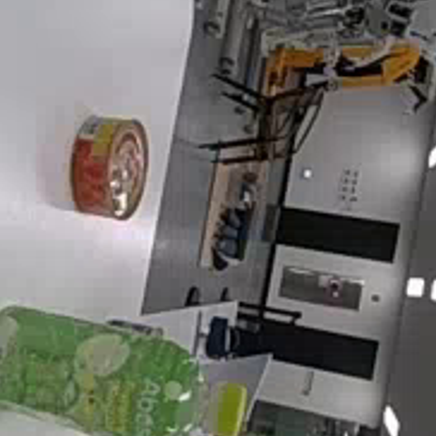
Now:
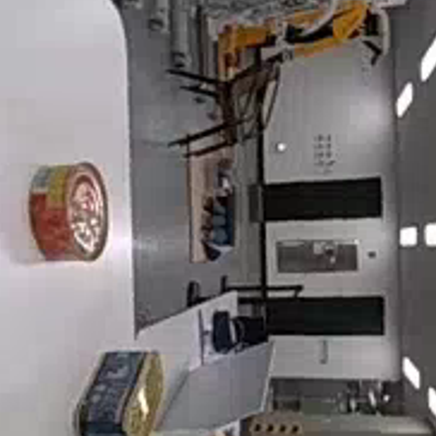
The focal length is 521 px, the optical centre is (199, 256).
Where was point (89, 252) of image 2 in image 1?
[121, 211]
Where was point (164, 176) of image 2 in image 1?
[188, 177]
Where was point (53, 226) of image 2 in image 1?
[92, 176]
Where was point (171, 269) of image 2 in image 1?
[176, 269]
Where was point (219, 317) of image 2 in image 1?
[217, 323]
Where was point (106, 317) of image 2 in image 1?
[118, 286]
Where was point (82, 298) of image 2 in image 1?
[101, 260]
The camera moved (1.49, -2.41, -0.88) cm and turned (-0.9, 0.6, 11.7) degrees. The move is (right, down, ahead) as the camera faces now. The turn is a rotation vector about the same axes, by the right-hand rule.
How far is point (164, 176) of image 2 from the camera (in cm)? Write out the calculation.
Match in image 1: (188, 177)
Lens distortion: small
Without the rotation = (188, 177) rotated by (0.9, -0.6, -11.7) degrees = (166, 173)
Parallax in y = 173 - 176 = -3 px, too small to triangulate
Depth by eye ~ 419.0 cm
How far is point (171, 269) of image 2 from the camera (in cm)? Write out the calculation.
Match in image 1: (176, 269)
Lens distortion: small
Without the rotation = (176, 269) rotated by (0.9, -0.6, -11.7) degrees = (173, 266)
Parallax in y = 266 - 269 = -3 px, too small to triangulate
Depth by eye ~ 435.4 cm
